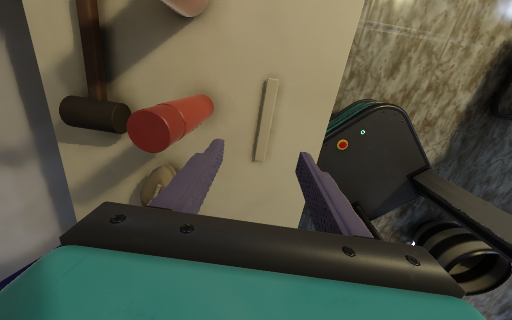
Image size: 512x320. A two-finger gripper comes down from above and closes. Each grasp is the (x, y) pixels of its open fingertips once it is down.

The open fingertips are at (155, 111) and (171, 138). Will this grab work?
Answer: No

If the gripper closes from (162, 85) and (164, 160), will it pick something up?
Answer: Yes

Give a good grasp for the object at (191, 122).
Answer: [[146, 97], [179, 150]]

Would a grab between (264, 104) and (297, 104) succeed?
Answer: No

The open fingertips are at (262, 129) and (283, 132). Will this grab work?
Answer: No

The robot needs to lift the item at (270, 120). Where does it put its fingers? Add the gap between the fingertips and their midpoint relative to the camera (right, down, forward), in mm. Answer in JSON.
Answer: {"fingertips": [[254, 121], [276, 123]], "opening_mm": 43, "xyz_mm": [18, -72, 382]}

